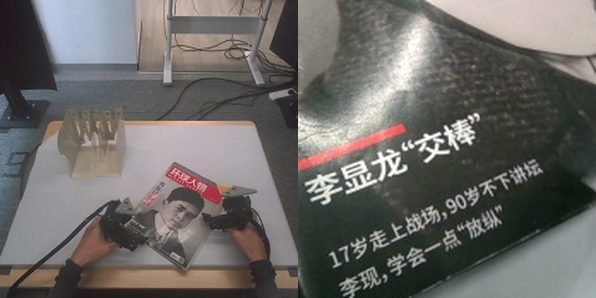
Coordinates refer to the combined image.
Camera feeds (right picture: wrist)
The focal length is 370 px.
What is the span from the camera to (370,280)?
0.311 ft

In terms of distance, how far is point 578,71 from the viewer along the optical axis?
0.132 m

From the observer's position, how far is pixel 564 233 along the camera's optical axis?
11.3 centimetres

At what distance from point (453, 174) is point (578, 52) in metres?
0.065

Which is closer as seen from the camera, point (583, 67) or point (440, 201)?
point (440, 201)

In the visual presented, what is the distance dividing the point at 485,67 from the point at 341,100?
0.048m

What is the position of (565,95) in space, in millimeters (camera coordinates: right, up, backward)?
(39, 18, -127)

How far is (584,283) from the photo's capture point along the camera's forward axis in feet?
0.361

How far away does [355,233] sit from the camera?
3.84 inches

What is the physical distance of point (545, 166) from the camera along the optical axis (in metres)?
0.117

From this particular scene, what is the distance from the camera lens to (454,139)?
0.365ft

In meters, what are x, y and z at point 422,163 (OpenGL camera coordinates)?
(-0.007, -0.004, -0.108)

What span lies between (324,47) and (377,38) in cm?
1.7

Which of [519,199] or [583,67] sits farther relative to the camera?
[583,67]

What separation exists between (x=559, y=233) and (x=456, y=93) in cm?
5.2

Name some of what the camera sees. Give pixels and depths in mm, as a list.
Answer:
- cover (459, 88): 119 mm

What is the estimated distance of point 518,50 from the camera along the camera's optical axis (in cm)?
12.9
